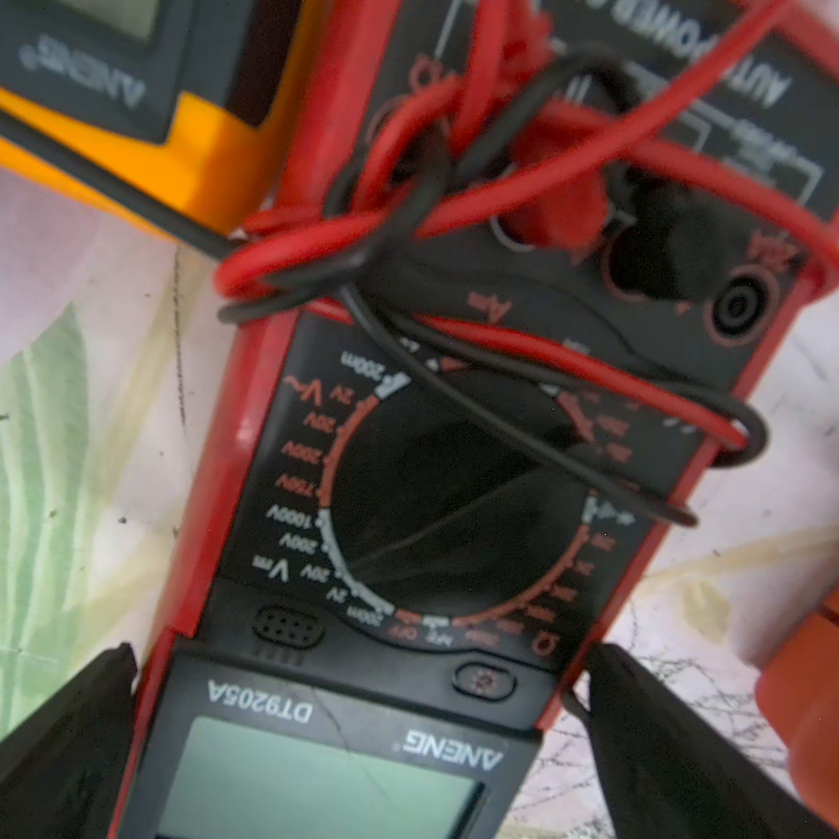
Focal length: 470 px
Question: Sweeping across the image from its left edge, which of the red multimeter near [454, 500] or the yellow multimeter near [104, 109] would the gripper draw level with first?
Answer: the yellow multimeter

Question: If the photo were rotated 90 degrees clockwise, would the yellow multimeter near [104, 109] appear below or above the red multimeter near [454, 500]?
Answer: above

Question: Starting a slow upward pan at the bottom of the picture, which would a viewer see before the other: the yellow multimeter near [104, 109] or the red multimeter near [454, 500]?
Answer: the red multimeter

